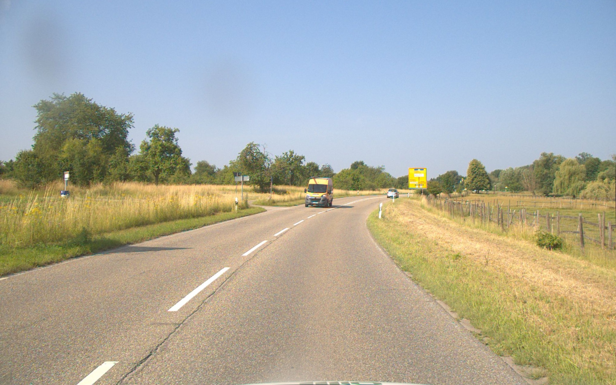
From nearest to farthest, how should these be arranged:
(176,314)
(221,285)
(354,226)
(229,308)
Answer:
(176,314), (229,308), (221,285), (354,226)

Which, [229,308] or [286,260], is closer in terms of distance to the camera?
[229,308]

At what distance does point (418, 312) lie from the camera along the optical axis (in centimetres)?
681

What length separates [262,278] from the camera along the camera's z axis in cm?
925

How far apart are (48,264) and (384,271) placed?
6.76m

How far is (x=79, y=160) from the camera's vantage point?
178 ft

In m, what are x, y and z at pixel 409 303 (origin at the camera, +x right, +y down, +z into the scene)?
(1.36, 1.54, 7.30)

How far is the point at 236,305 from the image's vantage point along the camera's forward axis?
6952 mm

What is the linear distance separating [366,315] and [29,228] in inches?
426

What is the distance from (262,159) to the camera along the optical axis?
254 ft

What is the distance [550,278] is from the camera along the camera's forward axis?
10.0 meters

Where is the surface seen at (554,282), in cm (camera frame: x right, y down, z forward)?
(442, 163, 947)

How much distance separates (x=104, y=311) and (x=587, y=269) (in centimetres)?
1205

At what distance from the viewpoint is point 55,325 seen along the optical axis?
5.80 m

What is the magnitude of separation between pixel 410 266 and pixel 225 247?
5.58 metres

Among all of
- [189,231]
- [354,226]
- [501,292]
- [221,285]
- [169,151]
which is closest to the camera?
[501,292]

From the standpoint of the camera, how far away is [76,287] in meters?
8.10

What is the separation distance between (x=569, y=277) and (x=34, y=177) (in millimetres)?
51899

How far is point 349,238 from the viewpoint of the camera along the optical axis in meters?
17.9

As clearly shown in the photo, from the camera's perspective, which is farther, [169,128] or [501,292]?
[169,128]

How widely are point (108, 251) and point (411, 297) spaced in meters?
8.57

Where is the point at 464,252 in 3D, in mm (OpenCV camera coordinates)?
(4032, 1590, 13763)

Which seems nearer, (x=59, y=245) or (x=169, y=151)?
(x=59, y=245)
